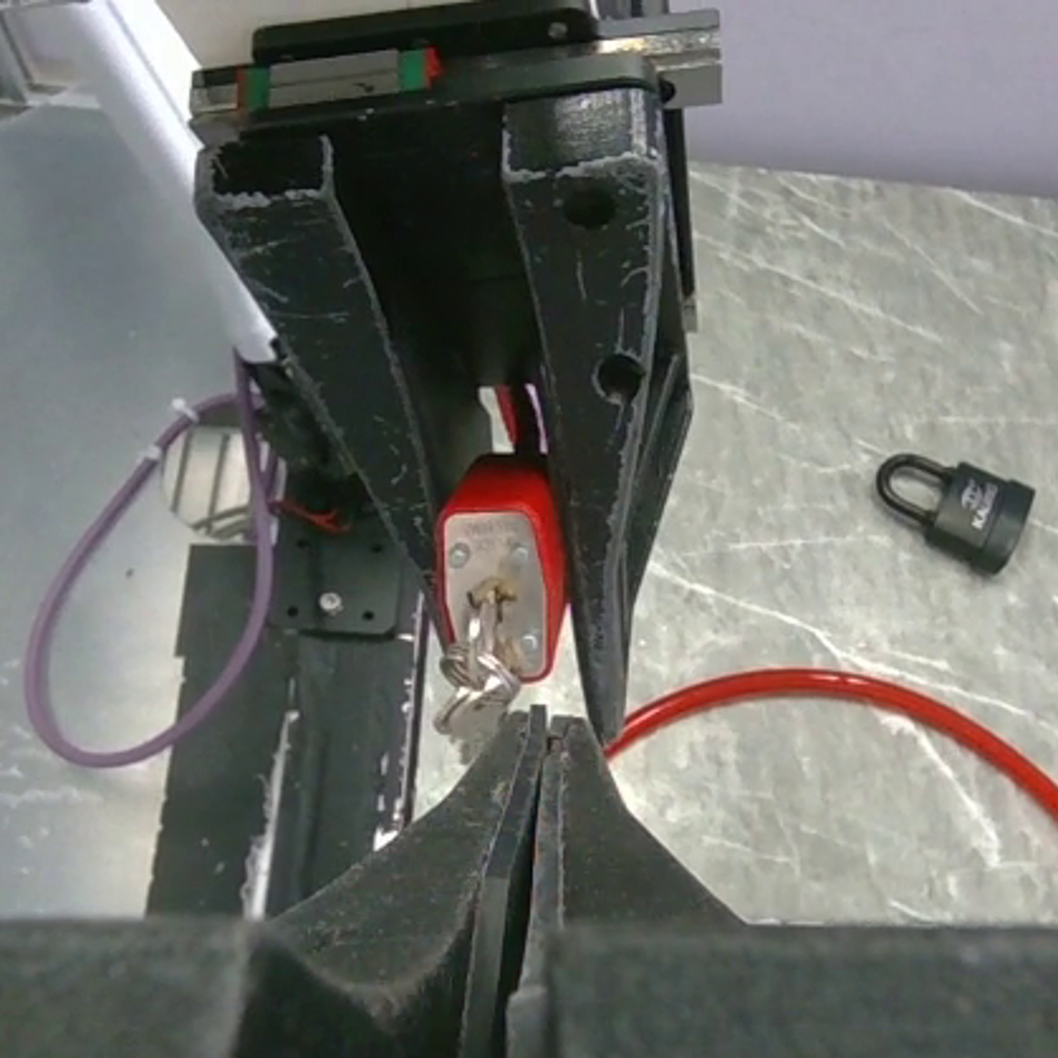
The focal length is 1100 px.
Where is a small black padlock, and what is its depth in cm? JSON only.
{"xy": [973, 523], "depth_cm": 63.4}
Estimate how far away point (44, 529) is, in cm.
59.6
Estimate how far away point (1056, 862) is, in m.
0.588
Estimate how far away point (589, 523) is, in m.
0.195
